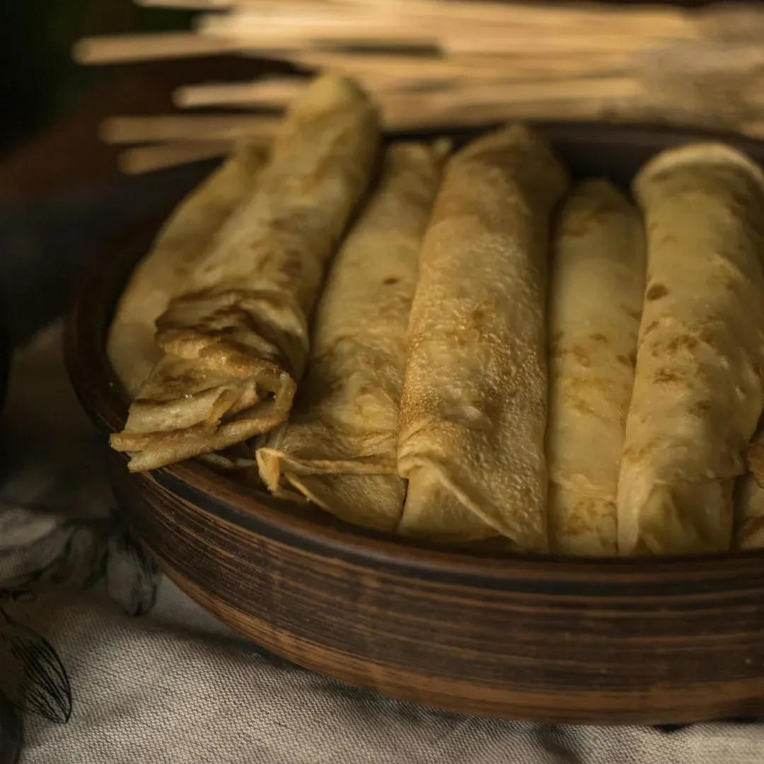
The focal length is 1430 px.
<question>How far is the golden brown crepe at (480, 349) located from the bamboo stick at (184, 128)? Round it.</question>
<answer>~28 cm</answer>
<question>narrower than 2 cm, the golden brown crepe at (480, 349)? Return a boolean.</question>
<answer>false</answer>
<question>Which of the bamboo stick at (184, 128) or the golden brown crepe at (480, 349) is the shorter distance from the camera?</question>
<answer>the golden brown crepe</answer>
